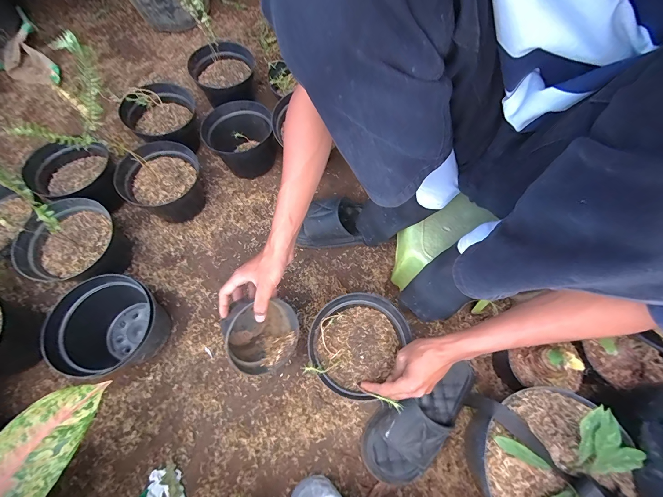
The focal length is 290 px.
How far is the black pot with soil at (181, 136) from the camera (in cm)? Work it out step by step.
Opposite edges: (120, 117), (197, 117)
Real size ≈ 20.4 cm
Size in pixels = 197 − 120 = 77 px
Distance = focal length × real size / size in pixels = 290 × 20.4 / 77 = 76.8 cm
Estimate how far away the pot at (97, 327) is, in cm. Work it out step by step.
Opposite edges: (42, 326), (172, 326)
Real size ≈ 25.5 cm
Size in pixels = 172 − 42 = 130 px
Distance = focal length × real size / size in pixels = 290 × 25.5 / 130 = 56.9 cm
